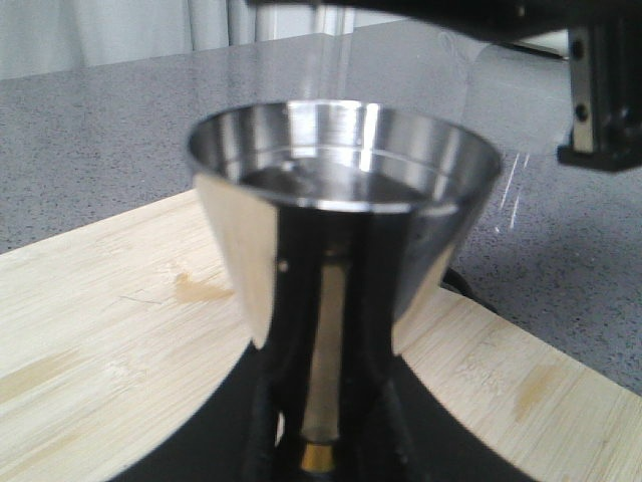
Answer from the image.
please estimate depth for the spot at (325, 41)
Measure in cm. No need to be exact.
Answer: About 79 centimeters
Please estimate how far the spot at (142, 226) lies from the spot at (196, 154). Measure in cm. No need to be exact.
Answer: About 22 centimeters
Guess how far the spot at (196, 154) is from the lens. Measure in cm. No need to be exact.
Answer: About 8 centimeters
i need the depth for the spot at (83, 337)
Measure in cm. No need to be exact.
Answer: About 21 centimeters
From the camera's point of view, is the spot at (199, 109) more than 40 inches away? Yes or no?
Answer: No
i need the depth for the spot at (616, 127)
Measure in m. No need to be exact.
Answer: About 0.11 meters
